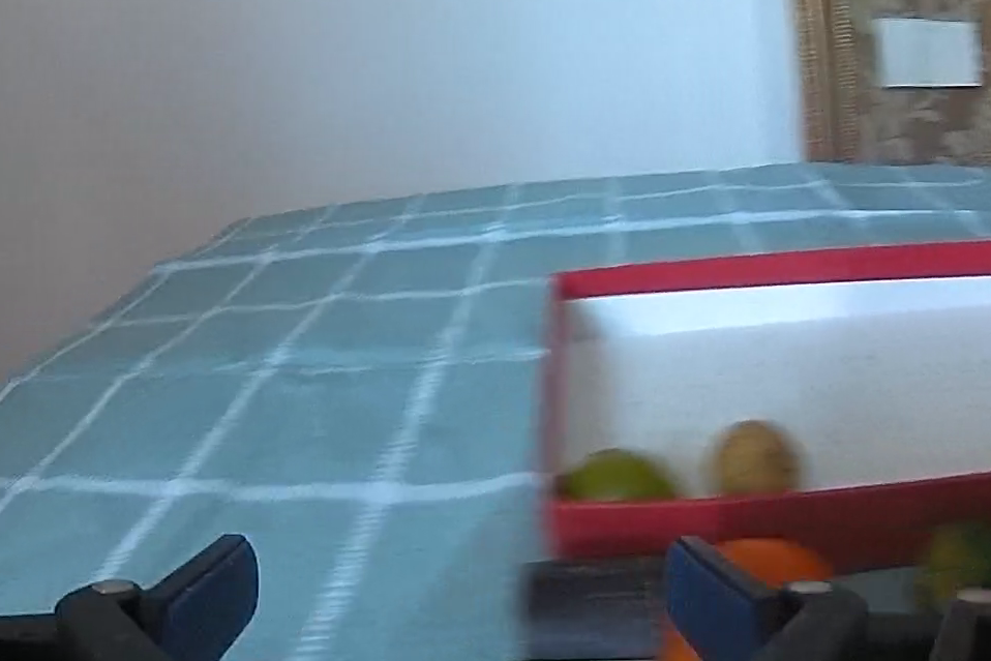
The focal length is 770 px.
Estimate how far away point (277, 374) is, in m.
0.38
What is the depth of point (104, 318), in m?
0.52
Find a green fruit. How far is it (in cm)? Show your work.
Location: (614, 477)
Edge pixels: (561, 475), (669, 475)
Apparent span = 669 - 561 = 108 px
Physical span ≈ 3.0 cm
Depth = focal length × physical span / apparent span = 770 × 3.0 / 108 = 21.4 cm
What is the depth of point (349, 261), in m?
0.54
